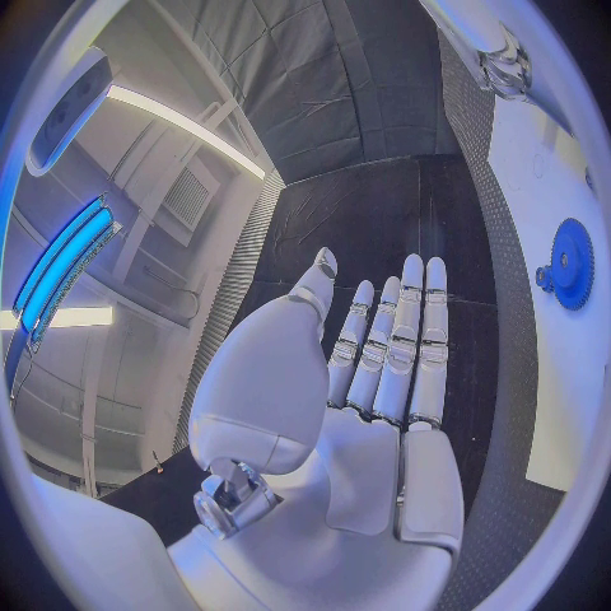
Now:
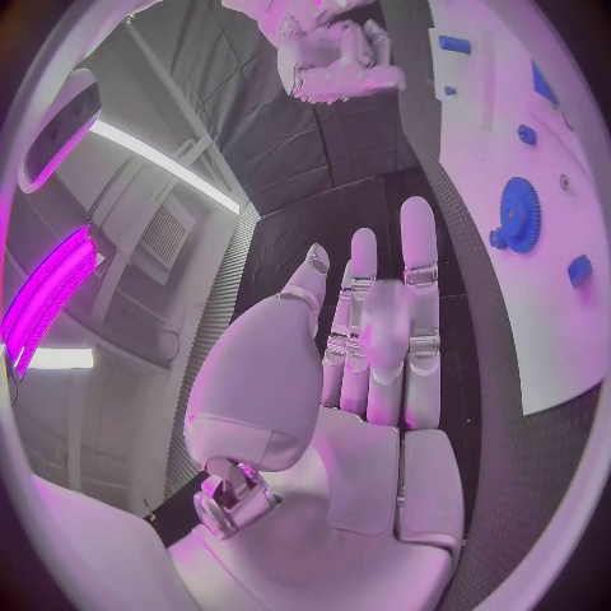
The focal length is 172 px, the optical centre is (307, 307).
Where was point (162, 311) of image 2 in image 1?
[183, 271]
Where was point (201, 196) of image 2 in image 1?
[226, 159]
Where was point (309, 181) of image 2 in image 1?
[339, 152]
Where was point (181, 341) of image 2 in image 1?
[200, 302]
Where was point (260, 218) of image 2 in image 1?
[285, 186]
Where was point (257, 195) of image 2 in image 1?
[283, 162]
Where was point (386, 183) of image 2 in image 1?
[421, 166]
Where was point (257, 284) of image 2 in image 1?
[278, 255]
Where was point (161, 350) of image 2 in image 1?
[180, 309]
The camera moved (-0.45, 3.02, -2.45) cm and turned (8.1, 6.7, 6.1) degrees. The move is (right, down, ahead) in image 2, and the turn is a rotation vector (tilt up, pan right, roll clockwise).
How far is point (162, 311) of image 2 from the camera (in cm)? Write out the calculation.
In image 1: (183, 271)
Lens distortion: too large to triangulate
Depth ≈ 153.9 cm
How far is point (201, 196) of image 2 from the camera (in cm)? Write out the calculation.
In image 1: (226, 159)
Lens distortion: too large to triangulate
Depth ≈ 199.1 cm
